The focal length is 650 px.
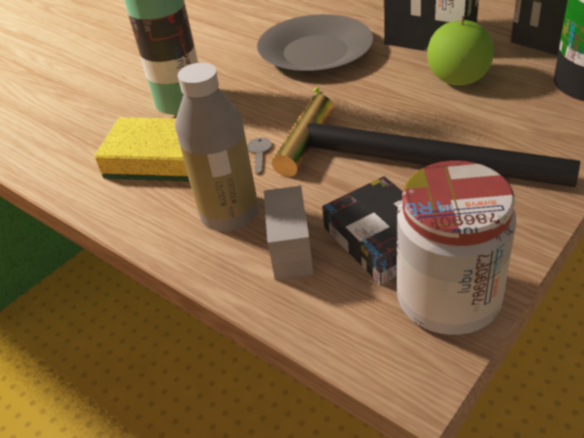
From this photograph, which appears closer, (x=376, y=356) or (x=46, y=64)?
(x=376, y=356)

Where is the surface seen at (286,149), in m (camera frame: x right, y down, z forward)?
(-0.005, -0.067, 0.629)

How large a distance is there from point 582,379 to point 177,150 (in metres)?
1.039

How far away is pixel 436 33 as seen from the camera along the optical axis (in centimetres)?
70.6

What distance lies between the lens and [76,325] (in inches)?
61.21

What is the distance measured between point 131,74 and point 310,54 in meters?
0.225

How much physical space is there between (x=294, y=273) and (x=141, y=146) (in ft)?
0.729

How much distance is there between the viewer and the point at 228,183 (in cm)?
55.7

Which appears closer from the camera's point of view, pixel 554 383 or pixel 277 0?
pixel 277 0

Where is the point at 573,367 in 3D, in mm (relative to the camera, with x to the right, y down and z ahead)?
(583, 308, 1319)

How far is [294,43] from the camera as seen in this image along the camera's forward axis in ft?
2.729

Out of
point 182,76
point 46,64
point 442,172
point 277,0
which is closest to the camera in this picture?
point 442,172

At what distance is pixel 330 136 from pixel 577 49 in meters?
0.273

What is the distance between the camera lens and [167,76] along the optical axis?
0.712m

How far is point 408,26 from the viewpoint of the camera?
782mm

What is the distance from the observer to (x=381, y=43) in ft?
2.683

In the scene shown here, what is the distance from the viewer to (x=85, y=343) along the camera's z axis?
59.51 inches
